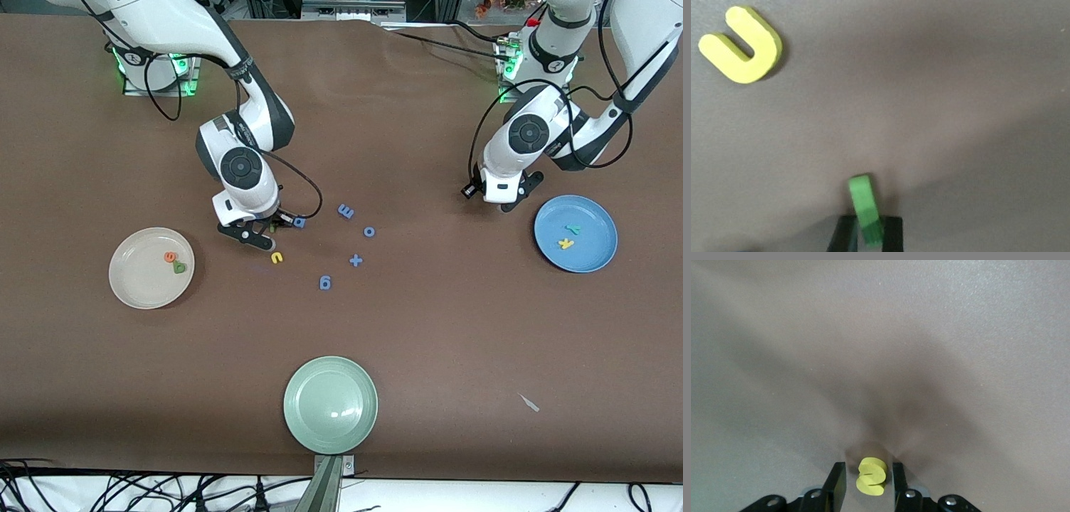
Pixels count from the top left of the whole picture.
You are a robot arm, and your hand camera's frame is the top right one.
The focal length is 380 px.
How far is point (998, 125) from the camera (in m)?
0.16
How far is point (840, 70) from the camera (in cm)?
14.7
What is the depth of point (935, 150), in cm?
15.7
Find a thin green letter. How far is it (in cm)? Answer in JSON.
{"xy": [867, 209], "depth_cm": 15.4}
